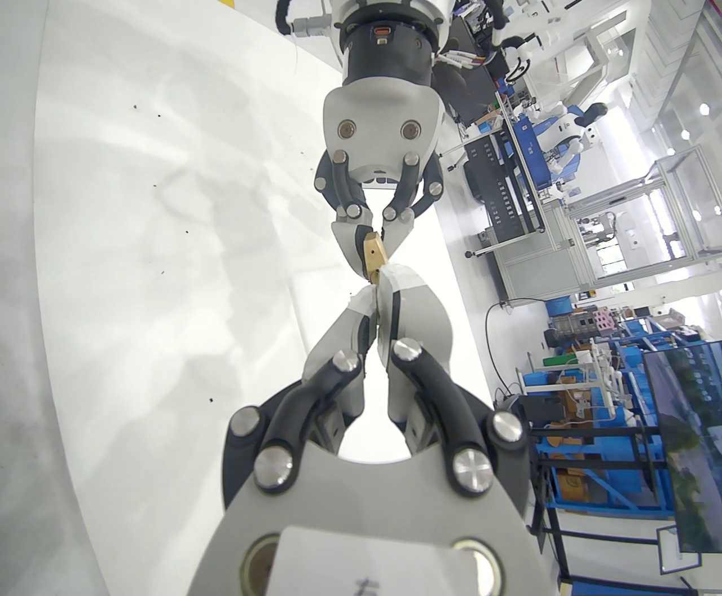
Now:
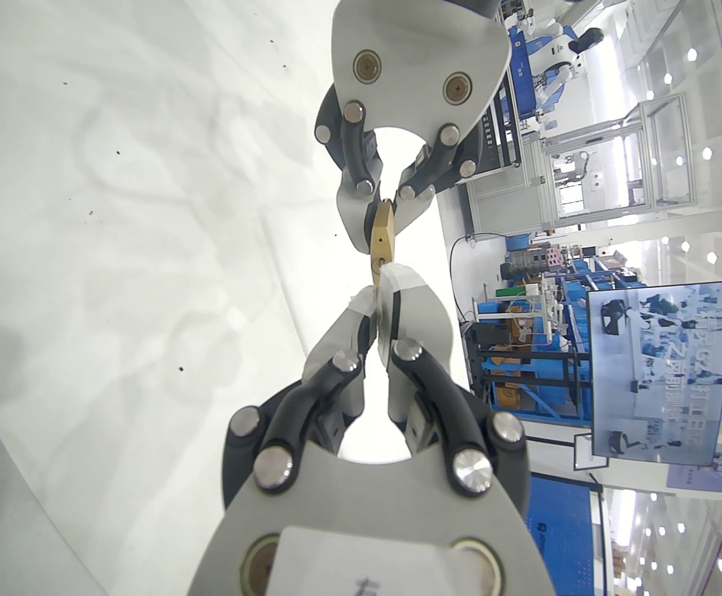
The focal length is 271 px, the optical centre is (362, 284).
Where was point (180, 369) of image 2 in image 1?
[210, 400]
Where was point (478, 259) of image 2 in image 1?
[518, 327]
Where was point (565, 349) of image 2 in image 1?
[631, 423]
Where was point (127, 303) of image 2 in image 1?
[178, 339]
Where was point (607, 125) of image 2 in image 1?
[629, 184]
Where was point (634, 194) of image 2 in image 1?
[673, 247]
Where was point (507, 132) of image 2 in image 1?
[528, 203]
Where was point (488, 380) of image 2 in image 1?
[546, 465]
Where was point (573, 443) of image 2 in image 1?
[656, 540]
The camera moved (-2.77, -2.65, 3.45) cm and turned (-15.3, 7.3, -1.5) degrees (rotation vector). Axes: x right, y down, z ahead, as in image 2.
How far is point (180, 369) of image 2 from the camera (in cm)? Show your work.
Same point in image 1: (210, 400)
Lens distortion: too large to triangulate
Estimated depth ~ 17.9 cm
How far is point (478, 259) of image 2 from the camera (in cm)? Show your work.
Same point in image 1: (518, 327)
Lens distortion: small
With the camera's turn undone = (518, 327) rotated by (15.3, -7.3, 1.5) degrees = (474, 257)
Parallax in x = 474 - 478 = -4 px, too small to triangulate
Estimated depth ~ 364.3 cm
